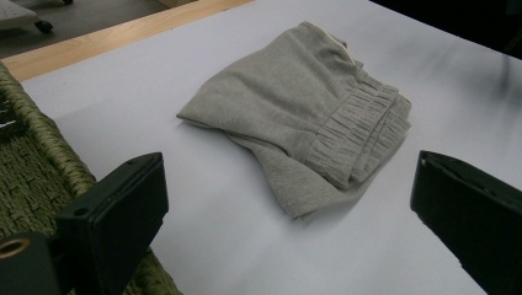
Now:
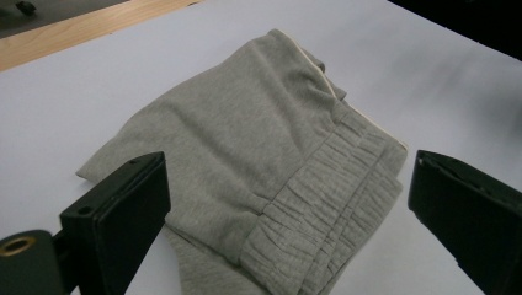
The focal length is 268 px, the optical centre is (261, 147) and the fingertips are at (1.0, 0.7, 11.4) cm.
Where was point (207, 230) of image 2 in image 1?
[284, 139]
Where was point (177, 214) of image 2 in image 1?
[262, 130]
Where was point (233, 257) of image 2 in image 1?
[302, 158]
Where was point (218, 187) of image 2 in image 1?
[282, 120]
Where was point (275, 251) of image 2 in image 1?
[331, 152]
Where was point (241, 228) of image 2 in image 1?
[307, 138]
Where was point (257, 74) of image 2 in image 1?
[296, 52]
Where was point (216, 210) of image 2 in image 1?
[287, 129]
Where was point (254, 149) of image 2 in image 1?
[304, 96]
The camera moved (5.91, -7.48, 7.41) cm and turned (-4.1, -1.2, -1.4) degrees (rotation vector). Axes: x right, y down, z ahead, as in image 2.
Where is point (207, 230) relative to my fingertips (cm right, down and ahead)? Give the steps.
Same point in image 1: (284, 139)
Lens distortion: small
Corrected for the turn = (284, 139) rotated by (4.1, 1.2, 1.4) degrees = (290, 120)
Shift in y = 120 - 230 = -110 px
Pixels from centre = 120 - 147 = -27 px
Depth = (focal length * move down - pixels from centre * move ahead) / shift = (268 * (-7.48) - (-27) * 7.41) / (-110) = (-2004.64 - (-200.07)) / (-110) = -1804.57 / (-110) = 16.4 cm
Right of the camera = (x - centre x) * depth / focal length = (207 - 261) * 16.4 / 268 = -3.3 cm
Down from the camera = (y - centre y) * depth / focal length = (230 - 147) * 16.4 / 268 = 5.1 cm
From the fingertips = (right, down, depth) - fingertips = (-3.3, 5.1, 16.4) - (1.0, 0.7, 11.4) = (-4.3, 4.4, 5.0) cm
Is that point where the fingertips would close? no
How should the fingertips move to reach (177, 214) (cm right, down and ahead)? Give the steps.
Same point in image 1: (262, 130)
Lens distortion: small
Corrected for the turn = (262, 130) rotated by (4.1, 1.2, 1.4) degrees = (268, 111)
Shift in y = 111 - 214 = -103 px
Pixels from centre = 111 - 147 = -36 px
Depth = (focal length * move down - pixels from centre * move ahead) / shift = (268 * (-7.48) - (-36) * 7.41) / (-103) = (-2004.64 - (-266.76)) / (-103) = -1737.88 / (-103) = 16.9 cm
Right of the camera = (x - centre x) * depth / focal length = (177 - 261) * 16.9 / 268 = -5.3 cm
Down from the camera = (y - centre y) * depth / focal length = (214 - 147) * 16.9 / 268 = 4.2 cm
From the fingertips = (right, down, depth) - fingertips = (-5.3, 4.2, 16.9) - (1.0, 0.7, 11.4) = (-6.3, 3.5, 5.5) cm
Is that point where the fingertips would close? no
